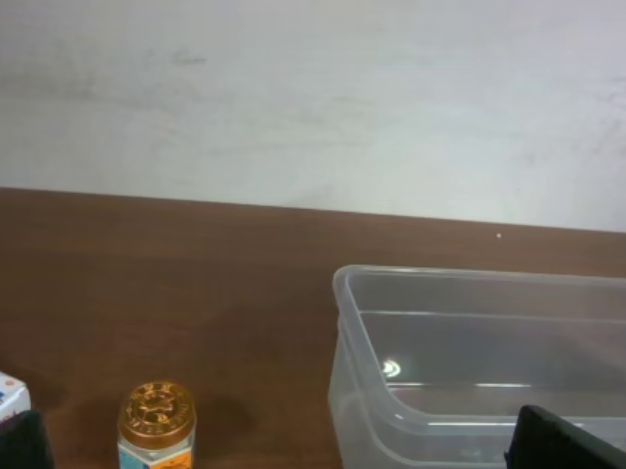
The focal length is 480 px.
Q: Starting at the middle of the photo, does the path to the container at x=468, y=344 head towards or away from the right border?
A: Towards
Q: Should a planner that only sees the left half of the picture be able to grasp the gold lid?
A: Yes
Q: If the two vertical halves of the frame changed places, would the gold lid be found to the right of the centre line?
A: Yes
